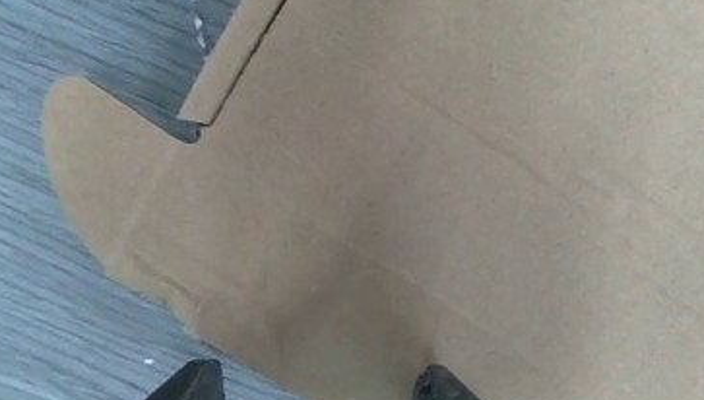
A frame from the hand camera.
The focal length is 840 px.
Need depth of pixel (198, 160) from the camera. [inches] 6.7 in
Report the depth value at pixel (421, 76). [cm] 16.6 cm
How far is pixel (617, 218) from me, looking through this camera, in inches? 6.7 in
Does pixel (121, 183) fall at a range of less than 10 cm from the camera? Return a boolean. false
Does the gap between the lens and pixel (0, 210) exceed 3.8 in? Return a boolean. true
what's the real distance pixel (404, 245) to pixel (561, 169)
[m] 0.035 m
